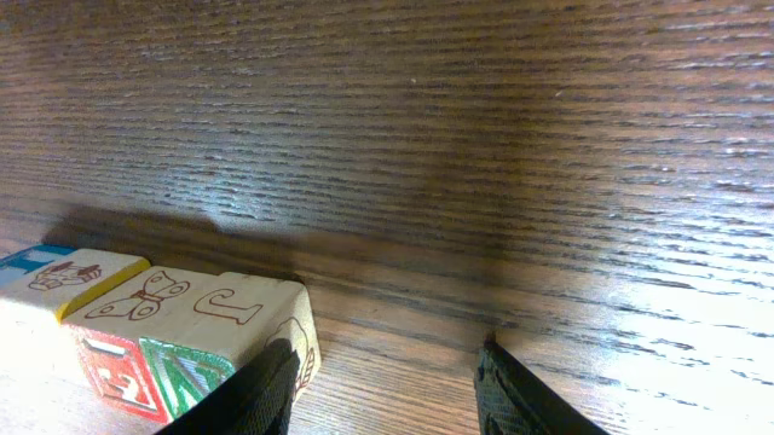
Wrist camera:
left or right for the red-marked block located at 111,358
Left.
